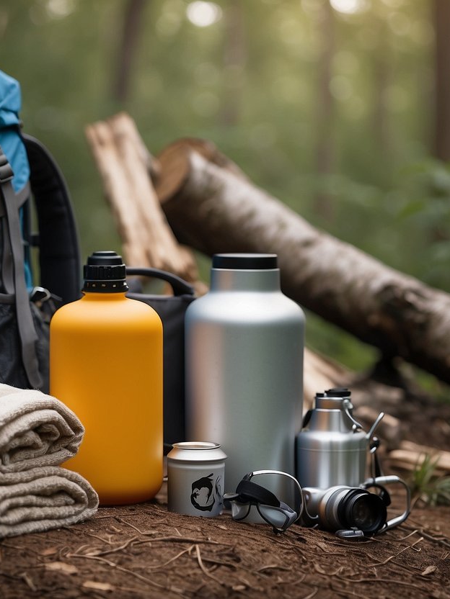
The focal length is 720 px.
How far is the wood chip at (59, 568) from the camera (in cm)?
161.0
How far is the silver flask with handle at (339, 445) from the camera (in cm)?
213.1
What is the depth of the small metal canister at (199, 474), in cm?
203.7
